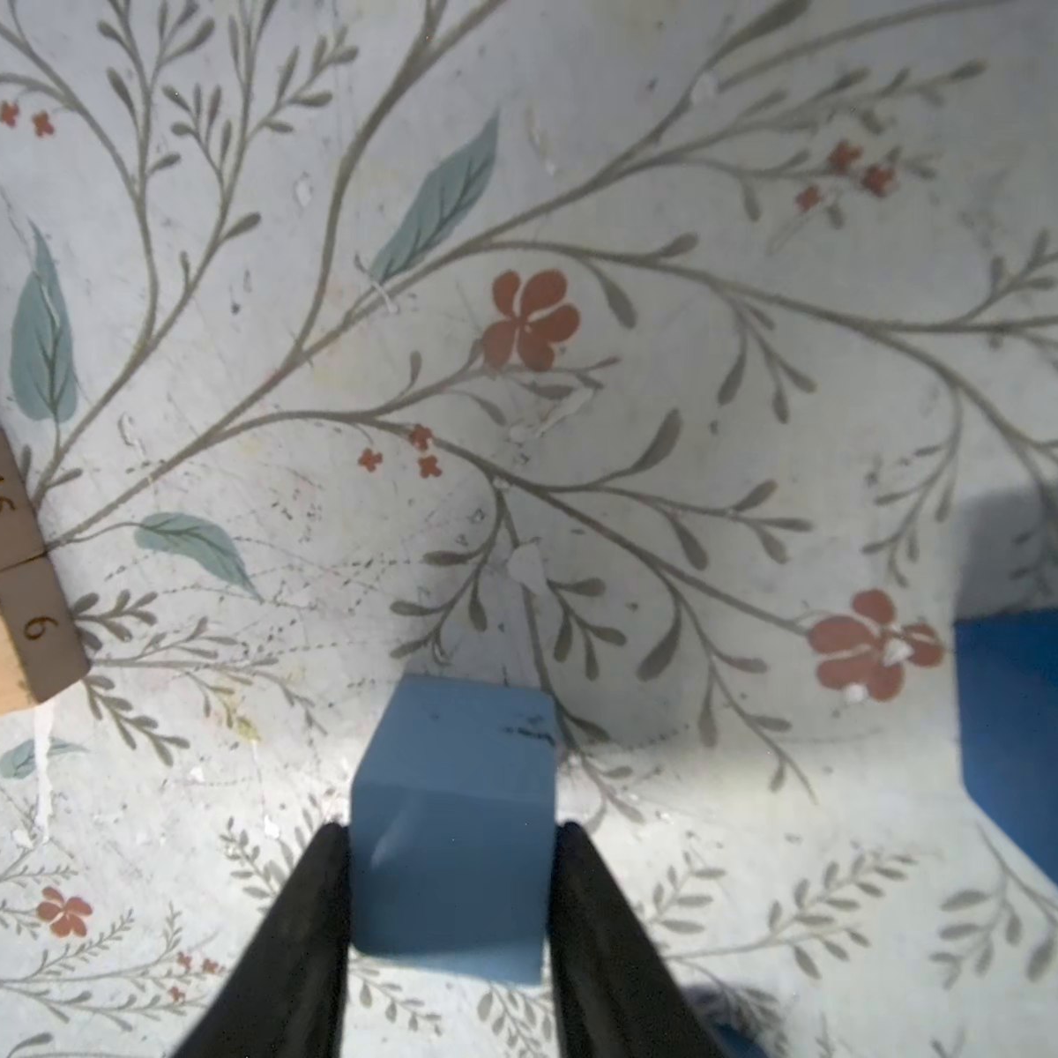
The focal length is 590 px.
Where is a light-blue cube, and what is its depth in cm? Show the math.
Position in the image: (450, 821)
Opposite edges: (351, 817), (554, 838)
Span in the image = sqrt((554 - 351)^2 + (838 - 817)^2) = 204 px
Actual span: about 2.9 cm
Depth = focal length * actual span / span in the image = 590 * 2.9 / 204 = 8.4 cm
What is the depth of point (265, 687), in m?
0.12
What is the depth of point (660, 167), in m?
0.09
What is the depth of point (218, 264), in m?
0.10
